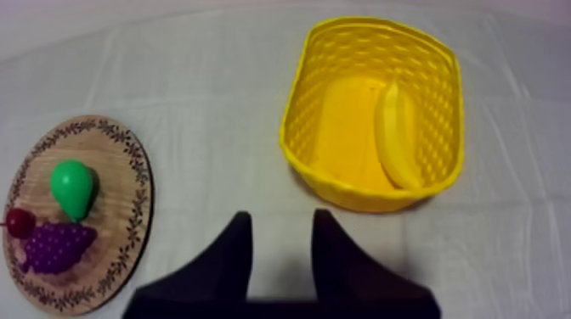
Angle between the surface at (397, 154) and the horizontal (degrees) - 4°
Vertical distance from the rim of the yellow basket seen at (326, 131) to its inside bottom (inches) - 4.1 in
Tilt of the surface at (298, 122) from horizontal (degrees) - 74°
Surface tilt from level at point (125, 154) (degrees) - 7°
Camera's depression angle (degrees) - 65°
